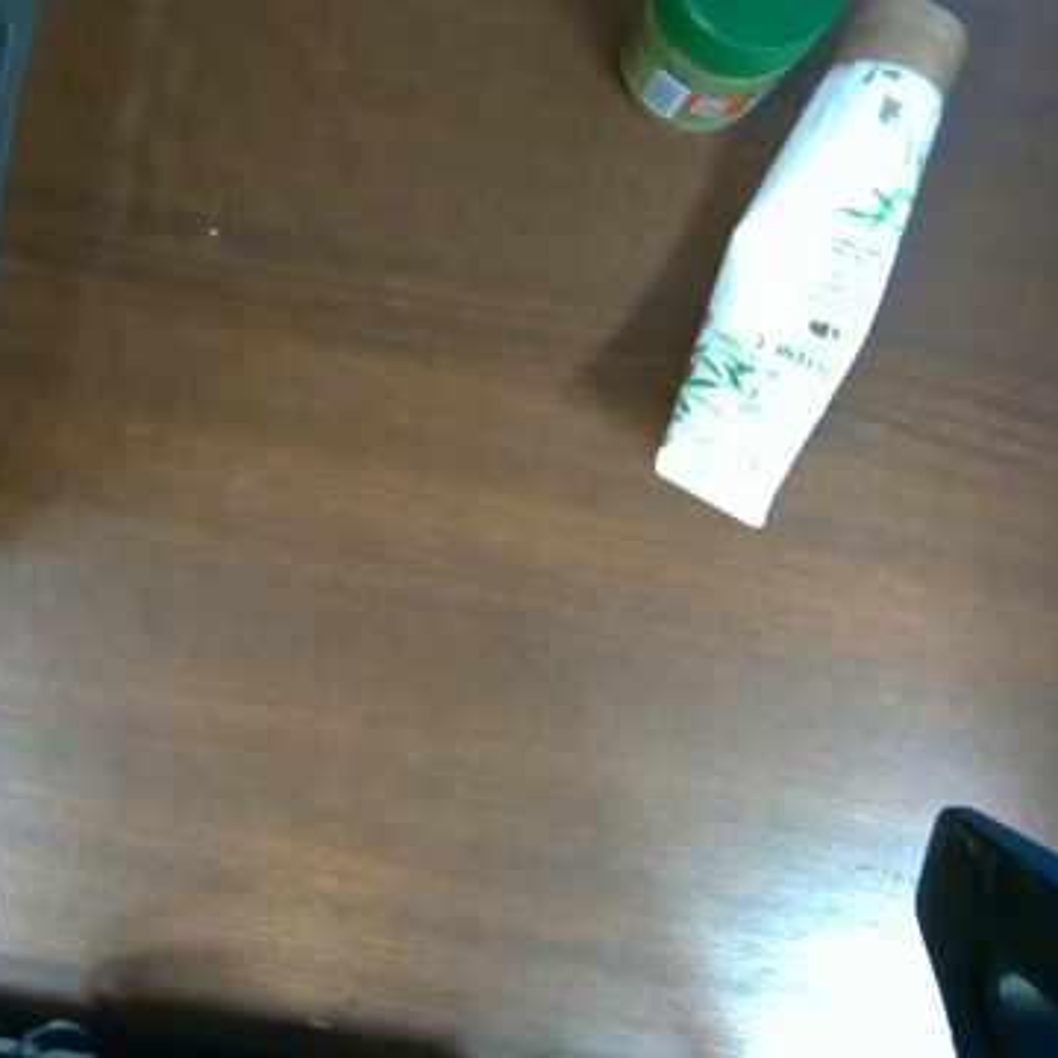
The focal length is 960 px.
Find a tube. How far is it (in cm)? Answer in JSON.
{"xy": [824, 221], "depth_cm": 38.7}
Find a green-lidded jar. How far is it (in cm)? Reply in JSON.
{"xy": [712, 48], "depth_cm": 34.4}
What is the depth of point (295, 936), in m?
0.429
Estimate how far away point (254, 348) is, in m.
0.416
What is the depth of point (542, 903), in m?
0.432
